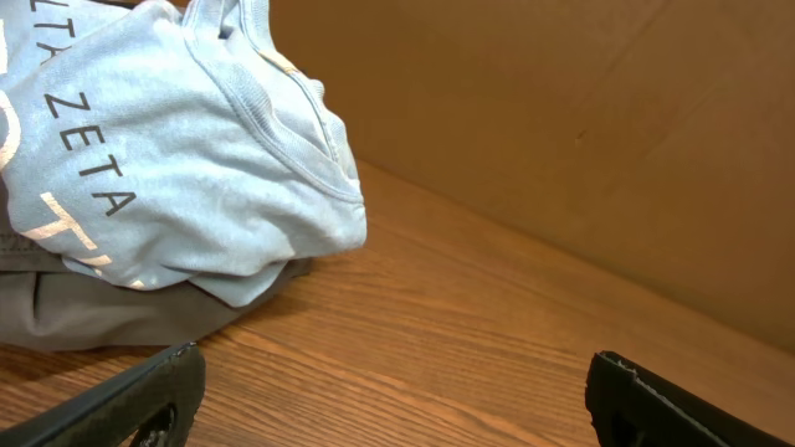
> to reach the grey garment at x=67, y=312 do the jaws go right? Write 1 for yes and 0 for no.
0
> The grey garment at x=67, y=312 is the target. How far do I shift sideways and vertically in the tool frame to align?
15.6 cm to the left; 4.8 cm down
